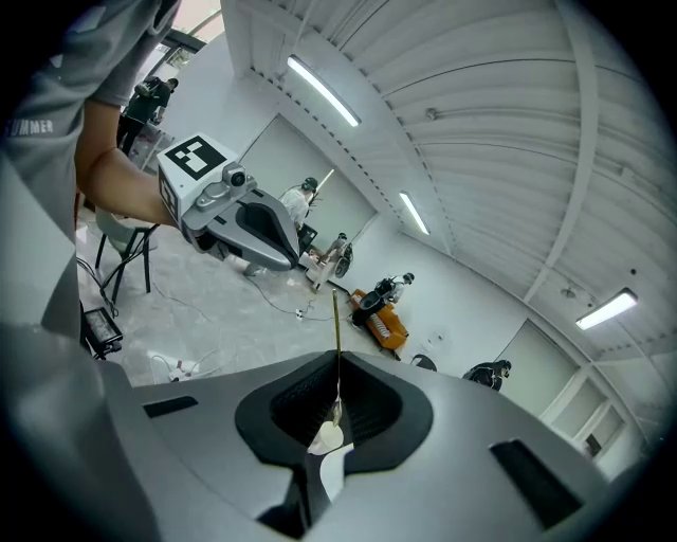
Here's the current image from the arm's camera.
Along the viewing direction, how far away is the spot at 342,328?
Roughly 2737 millimetres.

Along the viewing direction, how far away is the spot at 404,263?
Roughly 4033 millimetres.

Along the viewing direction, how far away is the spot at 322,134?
Roughly 2696 millimetres.

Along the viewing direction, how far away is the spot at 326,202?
Roughly 3535 millimetres.

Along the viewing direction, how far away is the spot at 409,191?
Roughly 2645 millimetres.

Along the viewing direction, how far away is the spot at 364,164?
Roughly 2964 millimetres.

